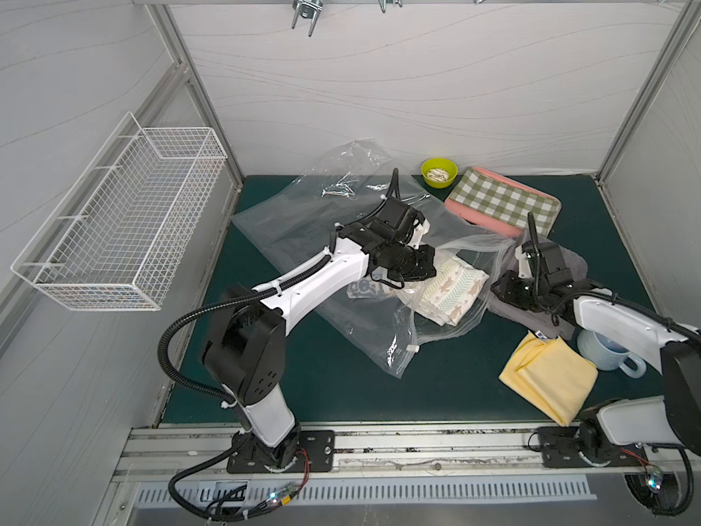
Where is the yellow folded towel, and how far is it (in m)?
(553, 374), 0.840 m
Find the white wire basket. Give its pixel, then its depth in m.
(119, 239), 0.697 m
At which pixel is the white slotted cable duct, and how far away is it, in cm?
(309, 490), 71.7 cm
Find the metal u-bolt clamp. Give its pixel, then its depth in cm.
(306, 3), 80.2 cm
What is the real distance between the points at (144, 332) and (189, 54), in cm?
65.7
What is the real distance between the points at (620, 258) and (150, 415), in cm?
121.7
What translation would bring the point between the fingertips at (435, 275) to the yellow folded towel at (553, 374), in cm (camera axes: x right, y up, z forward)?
25.7, -21.7, -0.9
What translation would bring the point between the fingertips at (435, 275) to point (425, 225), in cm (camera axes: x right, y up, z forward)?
-2.3, 11.0, -2.0
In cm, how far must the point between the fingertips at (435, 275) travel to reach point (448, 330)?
15.3
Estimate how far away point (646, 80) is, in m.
1.011
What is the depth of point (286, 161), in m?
1.217
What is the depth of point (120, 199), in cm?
71.7
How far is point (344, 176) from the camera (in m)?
1.175
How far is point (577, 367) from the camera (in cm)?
85.3
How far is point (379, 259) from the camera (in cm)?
62.9
